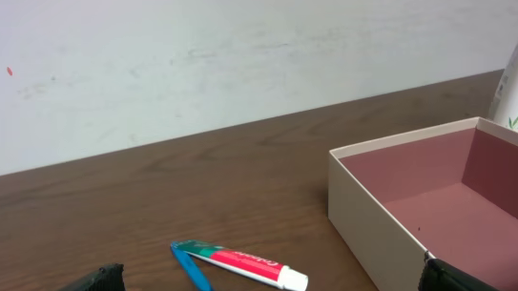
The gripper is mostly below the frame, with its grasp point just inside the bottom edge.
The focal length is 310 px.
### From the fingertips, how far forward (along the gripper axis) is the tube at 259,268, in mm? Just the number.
149

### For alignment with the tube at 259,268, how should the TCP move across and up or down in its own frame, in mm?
left by 7, down by 141

